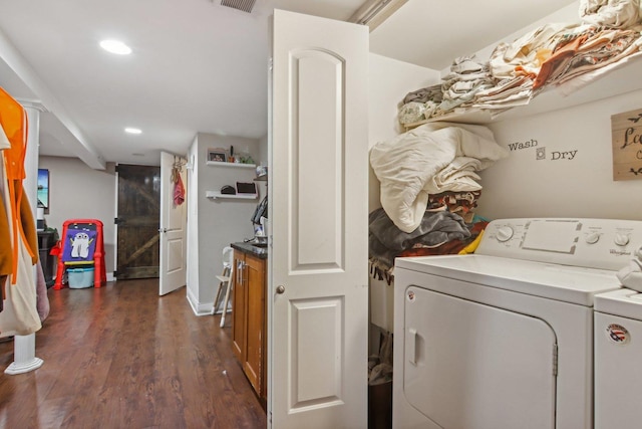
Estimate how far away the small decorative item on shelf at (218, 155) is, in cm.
397.6
